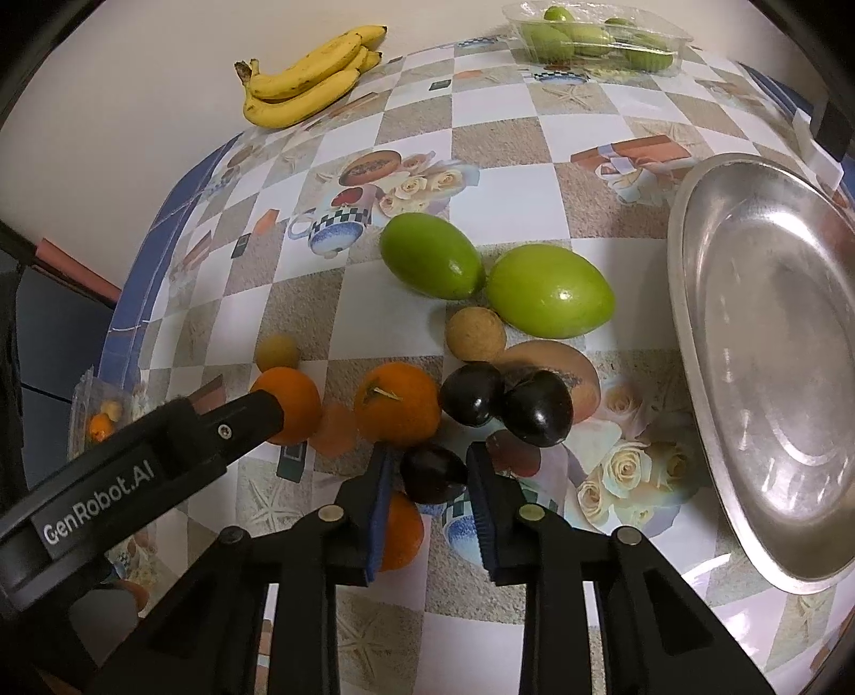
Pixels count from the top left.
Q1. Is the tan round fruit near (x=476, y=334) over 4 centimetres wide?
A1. No.

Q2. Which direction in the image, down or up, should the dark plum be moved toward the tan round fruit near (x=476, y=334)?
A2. Up.

